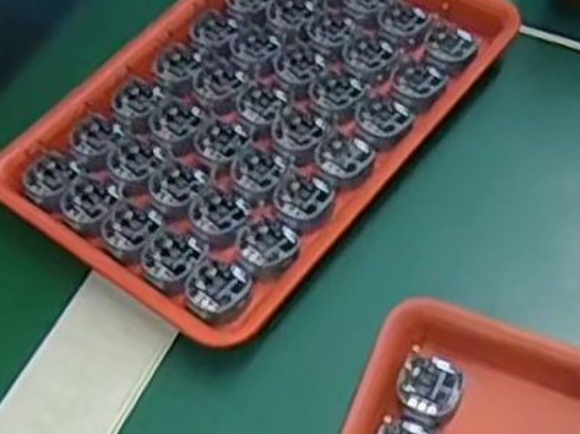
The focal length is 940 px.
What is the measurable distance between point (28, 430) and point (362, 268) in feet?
0.52

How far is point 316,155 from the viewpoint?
440 millimetres

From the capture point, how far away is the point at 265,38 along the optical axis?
0.49 metres

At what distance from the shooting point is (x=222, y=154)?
446 millimetres

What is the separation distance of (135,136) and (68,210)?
0.165 ft

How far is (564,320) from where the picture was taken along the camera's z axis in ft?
1.33

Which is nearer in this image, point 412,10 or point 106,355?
point 106,355

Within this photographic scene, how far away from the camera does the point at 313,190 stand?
1.413 ft

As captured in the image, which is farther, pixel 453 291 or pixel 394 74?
pixel 394 74

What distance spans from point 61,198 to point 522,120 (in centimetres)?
22.4

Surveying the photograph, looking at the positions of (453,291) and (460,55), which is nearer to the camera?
(453,291)

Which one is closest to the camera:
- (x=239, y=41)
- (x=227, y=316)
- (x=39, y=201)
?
(x=227, y=316)

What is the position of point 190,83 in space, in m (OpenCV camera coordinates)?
(-0.050, -0.068, 0.472)

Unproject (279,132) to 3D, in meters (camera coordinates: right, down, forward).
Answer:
(-0.005, -0.041, 0.452)

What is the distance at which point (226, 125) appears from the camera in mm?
455

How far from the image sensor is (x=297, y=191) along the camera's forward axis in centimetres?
43.1

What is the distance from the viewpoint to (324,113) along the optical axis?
0.45m

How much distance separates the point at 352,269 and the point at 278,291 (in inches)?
1.41

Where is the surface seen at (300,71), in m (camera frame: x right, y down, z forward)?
(0.005, -0.073, 0.473)

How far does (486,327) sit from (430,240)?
54 millimetres

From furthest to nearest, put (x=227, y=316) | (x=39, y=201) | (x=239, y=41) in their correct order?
1. (x=239, y=41)
2. (x=39, y=201)
3. (x=227, y=316)

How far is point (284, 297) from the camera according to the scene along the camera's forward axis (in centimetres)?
40.4

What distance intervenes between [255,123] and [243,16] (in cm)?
7.5
